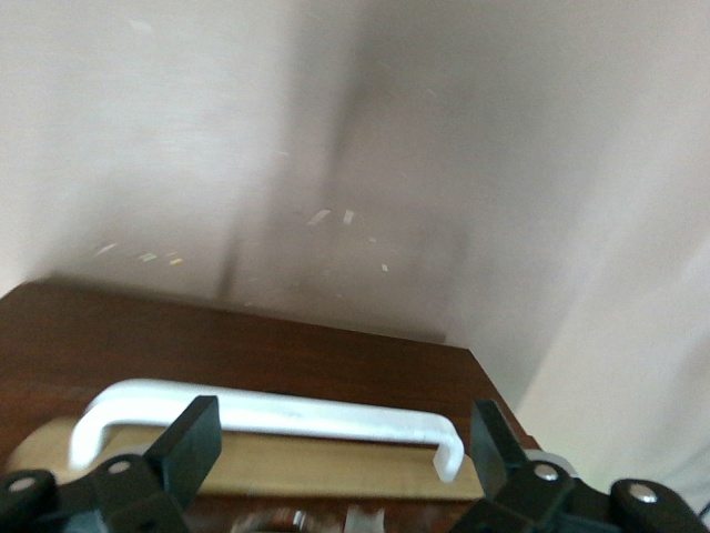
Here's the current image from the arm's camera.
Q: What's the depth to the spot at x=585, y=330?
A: That's 397 millimetres.
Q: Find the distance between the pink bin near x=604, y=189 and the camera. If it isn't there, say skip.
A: skip
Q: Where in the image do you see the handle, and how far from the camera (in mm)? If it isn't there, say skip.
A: x=279, y=411, 190 millimetres
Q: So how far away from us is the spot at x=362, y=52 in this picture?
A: That's 268 millimetres.
